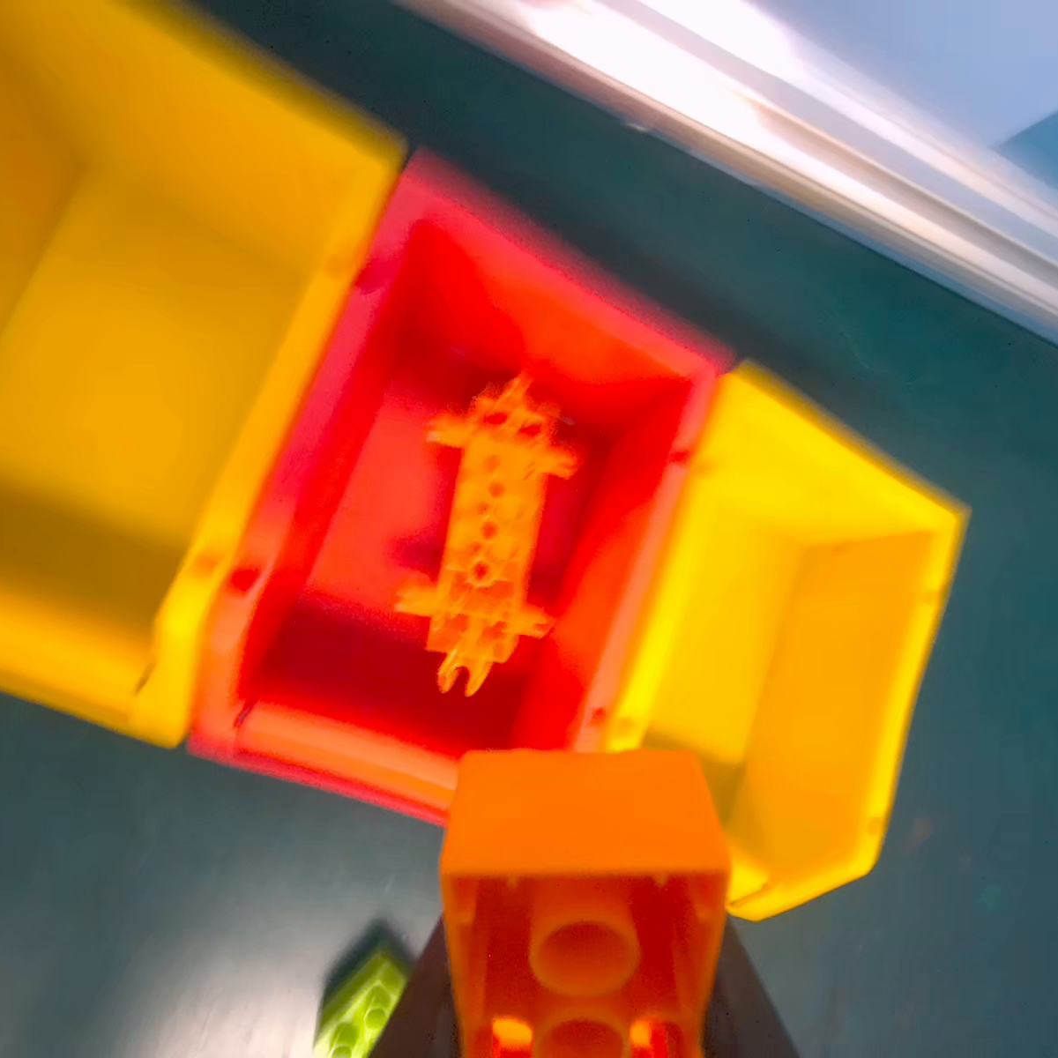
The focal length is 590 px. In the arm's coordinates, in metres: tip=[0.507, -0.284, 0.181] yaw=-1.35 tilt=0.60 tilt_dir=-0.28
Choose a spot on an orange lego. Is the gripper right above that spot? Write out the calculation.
Orange lego: at (474, 604)
Spot straight below the gripper: (563, 911)
Offset right in the image ≈ 0.009 m, after correcting for the viewing angle (in raw pixels, the point is left of the landing spot)
Offset up in the image ≈ 0.045 m
Image right, in the arm's axes = (cos(yaw), sin(yaw)) = (cos(-1.35), sin(-1.35)) = (0.219, -0.976)
Image up, in the arm's axes = (-sin(yaw), cos(yaw)) = (0.976, 0.219)
Move = offset right · image right + offset up · image up = 0.009 · (0.219, -0.976) + 0.045 · (0.976, 0.219) = (0.046, 0.001) m
New position = tip + move = (0.507, -0.284) + (0.046, 0.001) = (0.553, -0.283) m
Length of the move = √(0.046² + 0.001²) = 0.046 m
Lined up (within 0.02 m)? 0.046 ≥ 0.02, so no
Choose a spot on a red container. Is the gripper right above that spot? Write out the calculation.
Red container: at (474, 302)
Spot straight below the gripper: (563, 911)
Offset right in the image ≈ 0.006 m, after correcting for the viewing angle (in raw pixels, the point is left of the landing spot)
Offset up in the image ≈ 0.148 m
Image right, in the arm's axes = (cos(yaw), sin(yaw)) = (cos(-1.35), sin(-1.35)) = (0.219, -0.976)
Image up, in the arm's axes = (-sin(yaw), cos(yaw)) = (0.976, 0.219)
Move = offset right · image right + offset up · image up = 0.006 · (0.219, -0.976) + 0.148 · (0.976, 0.219) = (0.146, 0.027) m
New position = tip + move = (0.507, -0.284) + (0.146, 0.027) = (0.653, -0.257) m
Length of the move = √(0.146² + 0.027²) = 0.148 m
Lined up (within 0.02 m)? 0.148 ≥ 0.02, so no
